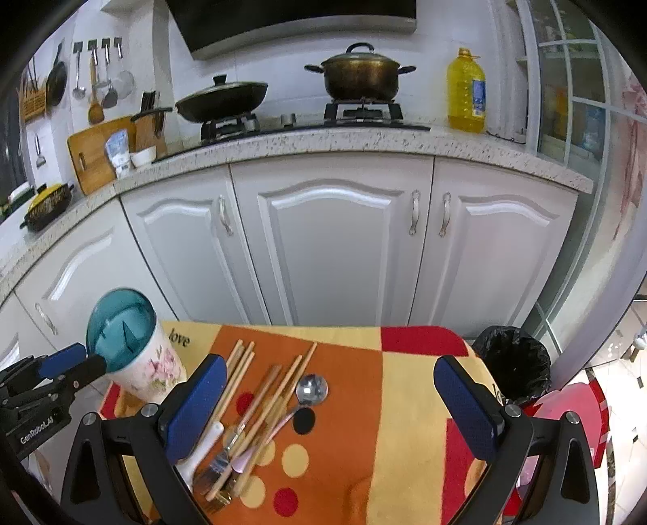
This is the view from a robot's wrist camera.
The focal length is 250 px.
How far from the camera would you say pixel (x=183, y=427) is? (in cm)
Around 6.5 cm
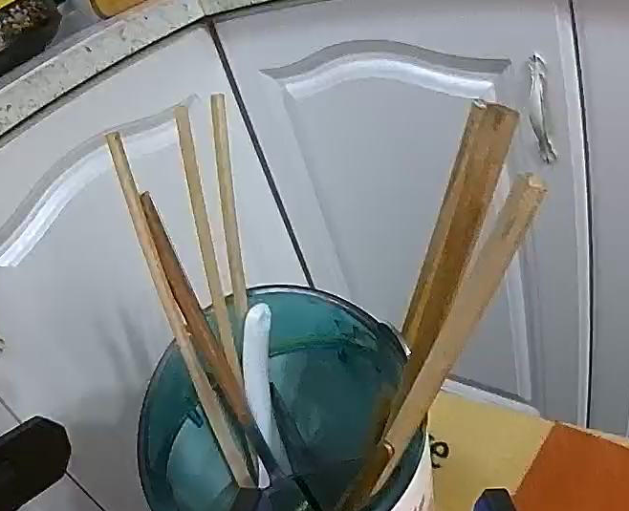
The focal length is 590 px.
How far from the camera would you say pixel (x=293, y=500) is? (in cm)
Around 26.5 cm
